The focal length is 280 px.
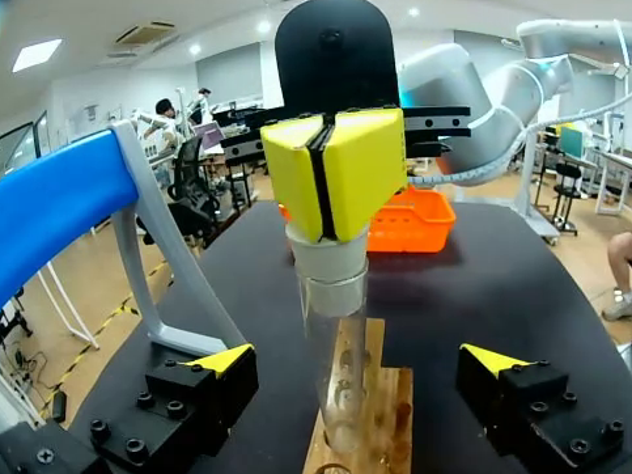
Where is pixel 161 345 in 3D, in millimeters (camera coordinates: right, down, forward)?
(-216, 142, 318)

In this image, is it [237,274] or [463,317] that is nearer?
[463,317]

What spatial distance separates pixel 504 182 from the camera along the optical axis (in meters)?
3.10

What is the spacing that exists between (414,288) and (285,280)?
0.630 feet

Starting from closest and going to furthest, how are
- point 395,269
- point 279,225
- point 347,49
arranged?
point 347,49
point 395,269
point 279,225

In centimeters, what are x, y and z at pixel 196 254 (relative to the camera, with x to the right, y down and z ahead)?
(-81.1, 11.2, 176.2)

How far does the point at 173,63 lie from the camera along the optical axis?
441.6cm

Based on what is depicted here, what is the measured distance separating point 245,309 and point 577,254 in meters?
2.43

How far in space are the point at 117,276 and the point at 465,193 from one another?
3.70 m

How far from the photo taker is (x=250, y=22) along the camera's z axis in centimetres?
323.0

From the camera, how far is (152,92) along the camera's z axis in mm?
4139

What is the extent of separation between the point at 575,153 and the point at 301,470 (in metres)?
2.71

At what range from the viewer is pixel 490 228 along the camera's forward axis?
1.643ft

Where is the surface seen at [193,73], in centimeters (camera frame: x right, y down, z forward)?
(-291.3, -366.1, 507.7)

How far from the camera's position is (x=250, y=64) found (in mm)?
4798

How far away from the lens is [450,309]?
1.059 ft

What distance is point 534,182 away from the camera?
297.8cm

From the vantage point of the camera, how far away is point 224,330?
0.872ft

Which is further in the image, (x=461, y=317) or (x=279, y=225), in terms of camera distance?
(x=279, y=225)

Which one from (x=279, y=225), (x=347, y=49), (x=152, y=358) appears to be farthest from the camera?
(x=279, y=225)

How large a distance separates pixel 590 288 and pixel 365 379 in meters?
2.04

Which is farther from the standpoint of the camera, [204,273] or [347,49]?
[204,273]

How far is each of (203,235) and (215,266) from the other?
5.800 feet
